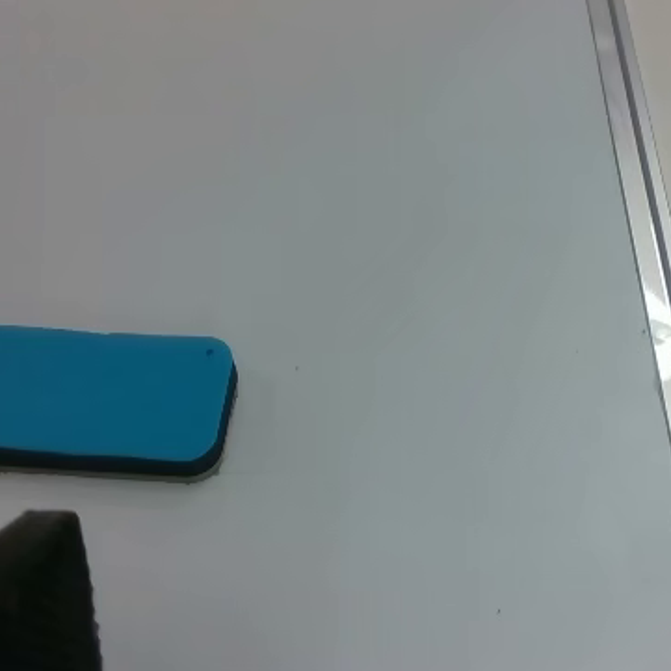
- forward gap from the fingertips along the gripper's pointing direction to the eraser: 242 mm
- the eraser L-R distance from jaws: left by 136 mm
